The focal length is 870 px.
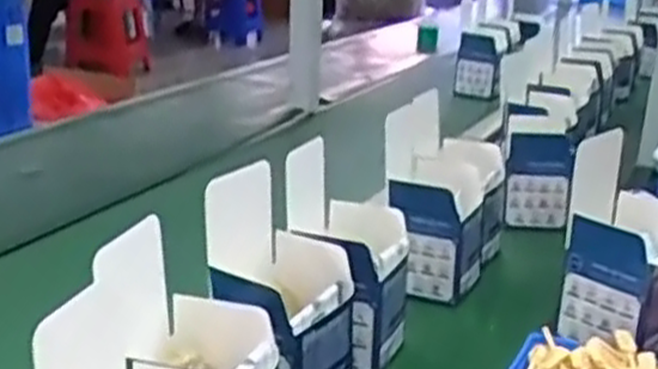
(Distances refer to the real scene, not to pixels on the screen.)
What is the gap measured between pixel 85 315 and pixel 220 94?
1242 mm

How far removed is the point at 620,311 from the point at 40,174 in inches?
31.56

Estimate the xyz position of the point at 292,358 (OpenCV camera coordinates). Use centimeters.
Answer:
(-2.6, 12.3, 61.2)

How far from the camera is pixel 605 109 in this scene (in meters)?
1.44

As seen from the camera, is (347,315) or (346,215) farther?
(346,215)

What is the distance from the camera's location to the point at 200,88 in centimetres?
166.3

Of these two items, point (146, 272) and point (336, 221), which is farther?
point (336, 221)

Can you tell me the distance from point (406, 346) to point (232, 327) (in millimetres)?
250

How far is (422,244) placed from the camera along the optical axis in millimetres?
851

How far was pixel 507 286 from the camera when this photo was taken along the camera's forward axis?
0.99 m

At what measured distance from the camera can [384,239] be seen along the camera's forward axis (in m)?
0.77

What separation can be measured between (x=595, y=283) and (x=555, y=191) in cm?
33.0

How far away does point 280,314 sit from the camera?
595mm

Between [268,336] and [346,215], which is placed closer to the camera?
[268,336]

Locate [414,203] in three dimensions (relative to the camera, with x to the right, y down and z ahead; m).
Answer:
(0.082, 0.018, 0.839)

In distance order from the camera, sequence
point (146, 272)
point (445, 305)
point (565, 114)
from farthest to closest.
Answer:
1. point (565, 114)
2. point (445, 305)
3. point (146, 272)

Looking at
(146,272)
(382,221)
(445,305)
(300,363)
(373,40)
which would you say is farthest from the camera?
(373,40)

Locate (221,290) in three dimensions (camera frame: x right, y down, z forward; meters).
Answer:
(-0.077, 0.077, 0.632)

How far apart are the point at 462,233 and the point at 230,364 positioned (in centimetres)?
31.9

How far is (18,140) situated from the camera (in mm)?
1233

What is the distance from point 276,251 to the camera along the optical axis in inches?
27.55

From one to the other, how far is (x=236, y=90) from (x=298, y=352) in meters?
1.12

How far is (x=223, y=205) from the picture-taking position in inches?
24.94
